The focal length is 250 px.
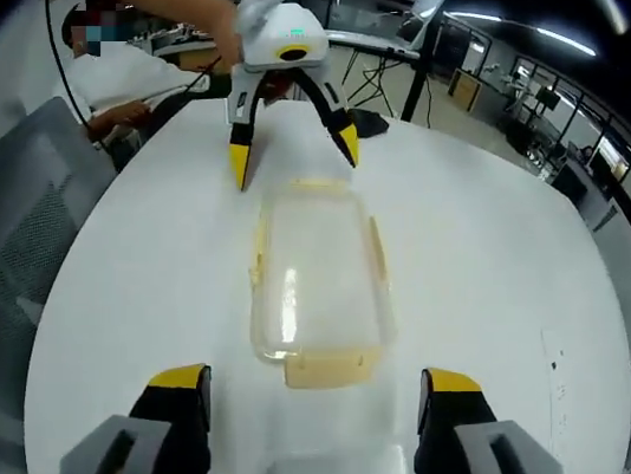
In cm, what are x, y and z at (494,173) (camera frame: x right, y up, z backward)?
(38.5, 14.3, -42.3)

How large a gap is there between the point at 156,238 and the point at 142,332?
98 millimetres

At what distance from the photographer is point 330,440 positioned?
0.13 meters

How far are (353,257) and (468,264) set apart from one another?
14.2cm

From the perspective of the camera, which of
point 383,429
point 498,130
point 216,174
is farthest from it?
point 498,130

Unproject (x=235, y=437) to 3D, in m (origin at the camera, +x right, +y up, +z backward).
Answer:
(-0.054, -0.136, -0.122)

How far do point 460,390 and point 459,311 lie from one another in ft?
0.54

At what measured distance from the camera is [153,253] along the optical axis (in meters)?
0.20

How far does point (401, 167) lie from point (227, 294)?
11.66 inches

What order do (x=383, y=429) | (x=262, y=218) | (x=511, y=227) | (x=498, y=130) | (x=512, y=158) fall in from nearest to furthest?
1. (x=383, y=429)
2. (x=262, y=218)
3. (x=511, y=227)
4. (x=512, y=158)
5. (x=498, y=130)

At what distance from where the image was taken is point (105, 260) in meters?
0.18

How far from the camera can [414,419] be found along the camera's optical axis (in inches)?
5.60

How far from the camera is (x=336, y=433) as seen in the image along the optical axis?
133mm

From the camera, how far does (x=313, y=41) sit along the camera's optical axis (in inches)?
6.40

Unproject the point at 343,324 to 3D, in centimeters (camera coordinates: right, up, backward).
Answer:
(2.2, -6.9, -18.7)

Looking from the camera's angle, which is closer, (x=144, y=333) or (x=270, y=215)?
(x=144, y=333)

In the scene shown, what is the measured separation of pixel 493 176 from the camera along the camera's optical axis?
0.41 meters

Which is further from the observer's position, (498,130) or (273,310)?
(498,130)

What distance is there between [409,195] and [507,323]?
0.660ft

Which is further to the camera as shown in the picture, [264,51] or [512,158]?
[512,158]

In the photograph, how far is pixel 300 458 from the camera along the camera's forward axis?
11.9cm

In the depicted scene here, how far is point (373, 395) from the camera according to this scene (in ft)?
0.51

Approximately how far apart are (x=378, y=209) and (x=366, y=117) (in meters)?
0.21
